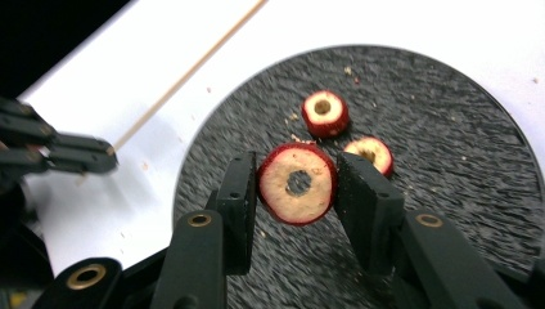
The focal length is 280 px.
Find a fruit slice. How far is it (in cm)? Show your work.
Location: (297, 206)
Edge pixels: (296, 143), (296, 224)
Apparent size = 224 - 143 = 81 px
Real size ≈ 2.4 cm
Depth = focal length · real size / apparent size = 280 · 2.4 / 81 = 8.3 cm
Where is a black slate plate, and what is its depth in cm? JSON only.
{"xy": [468, 177], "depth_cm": 14.7}
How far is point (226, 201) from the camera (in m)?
0.070
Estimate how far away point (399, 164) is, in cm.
16.7
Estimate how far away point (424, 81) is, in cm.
17.5
